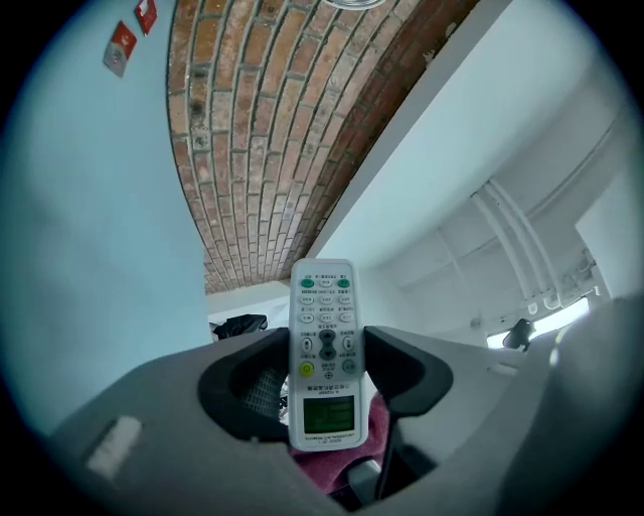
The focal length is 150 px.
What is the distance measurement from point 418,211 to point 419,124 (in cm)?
73.7

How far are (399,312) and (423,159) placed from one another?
96.53 inches

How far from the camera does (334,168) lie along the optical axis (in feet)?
1.94

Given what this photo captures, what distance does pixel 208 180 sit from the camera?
0.41 metres

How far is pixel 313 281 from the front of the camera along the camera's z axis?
0.313 ft

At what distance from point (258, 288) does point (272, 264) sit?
0.49 metres

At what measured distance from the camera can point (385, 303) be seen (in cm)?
228.3

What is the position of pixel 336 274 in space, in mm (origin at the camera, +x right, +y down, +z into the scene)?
(8, 14, 98)

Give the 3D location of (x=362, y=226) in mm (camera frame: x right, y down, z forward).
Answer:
(221, -159, 868)

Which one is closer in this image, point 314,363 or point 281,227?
point 314,363

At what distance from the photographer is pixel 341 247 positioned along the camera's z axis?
3.453 feet

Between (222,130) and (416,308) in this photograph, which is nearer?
(222,130)

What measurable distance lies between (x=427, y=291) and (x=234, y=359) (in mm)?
2957

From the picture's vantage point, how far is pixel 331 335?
0.08m

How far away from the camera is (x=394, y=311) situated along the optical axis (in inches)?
89.91

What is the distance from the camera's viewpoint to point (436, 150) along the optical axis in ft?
1.51

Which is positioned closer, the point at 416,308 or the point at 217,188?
the point at 217,188
